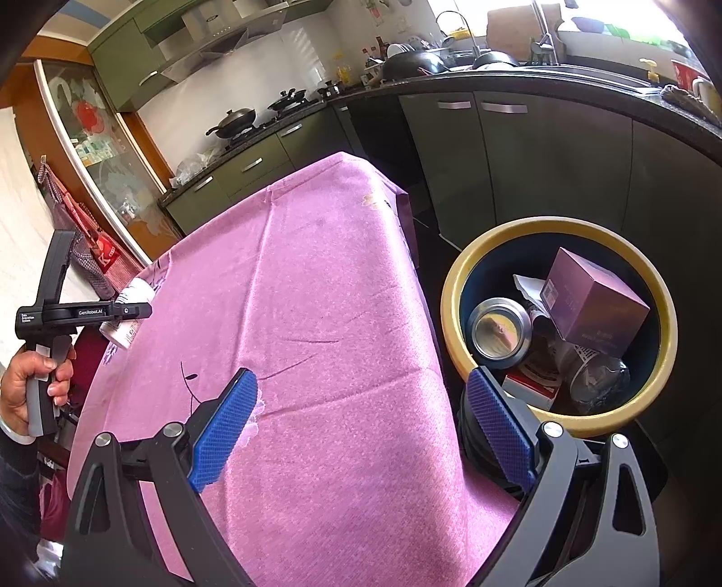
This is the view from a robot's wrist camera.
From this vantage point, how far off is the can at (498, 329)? 21.9 cm
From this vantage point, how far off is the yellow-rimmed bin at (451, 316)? 21.6 cm
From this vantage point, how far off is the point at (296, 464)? 13.5 cm
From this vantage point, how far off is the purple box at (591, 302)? 15.0 cm
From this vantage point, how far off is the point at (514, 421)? 7.3 cm
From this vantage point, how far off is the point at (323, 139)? 155.7 cm
